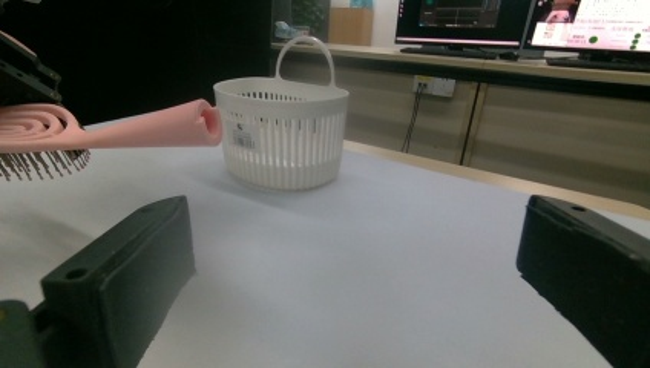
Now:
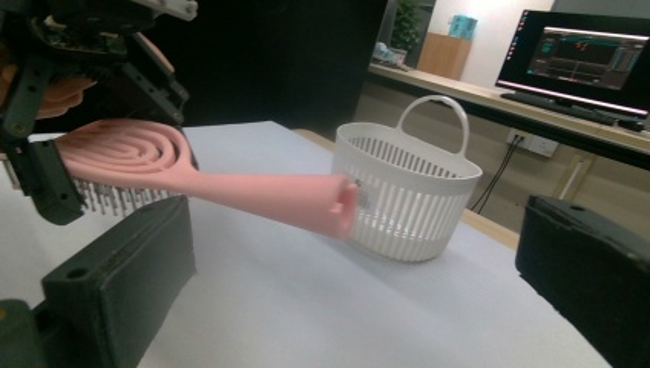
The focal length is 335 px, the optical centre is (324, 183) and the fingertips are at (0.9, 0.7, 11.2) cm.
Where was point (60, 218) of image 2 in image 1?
out of view
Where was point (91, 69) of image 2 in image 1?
out of view
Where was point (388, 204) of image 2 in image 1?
[271, 139]
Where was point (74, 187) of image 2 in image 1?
out of view
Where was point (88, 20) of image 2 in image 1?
out of view
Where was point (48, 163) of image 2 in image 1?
out of view
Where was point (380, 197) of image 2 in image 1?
[262, 133]
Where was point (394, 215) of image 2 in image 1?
[279, 147]
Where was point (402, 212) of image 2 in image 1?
[285, 143]
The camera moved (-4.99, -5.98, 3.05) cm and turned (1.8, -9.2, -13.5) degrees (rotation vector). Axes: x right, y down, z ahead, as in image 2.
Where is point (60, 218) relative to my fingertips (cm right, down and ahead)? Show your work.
Match in image 1: out of view, so can't triangulate
Depth by eye ≈ 16.2 cm
Right of the camera = (x − centre x) × depth / focal length = (60 − 324) × 16.2 / 335 = -12.8 cm
Down from the camera = (y − centre y) × depth / focal length = (218 − 183) × 16.2 / 335 = 1.7 cm
Offset = (right, down, depth) − fingertips = (-12.8, 1.7, 16.2) − (0.9, 0.7, 11.2) = (-13.7, 1.0, 5.0) cm
Between the fingers? no
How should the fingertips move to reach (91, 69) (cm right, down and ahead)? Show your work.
Match in image 1: out of view, so can't triangulate
Depth by eye ≈ 19.7 cm
Right of the camera ≈ -13.9 cm
Down from the camera ≈ -6.8 cm
Offset = (right, down, depth) − fingertips = (-13.9, -6.8, 19.7) − (0.9, 0.7, 11.2) = (-14.8, -7.5, 8.5) cm
Between the fingers? no
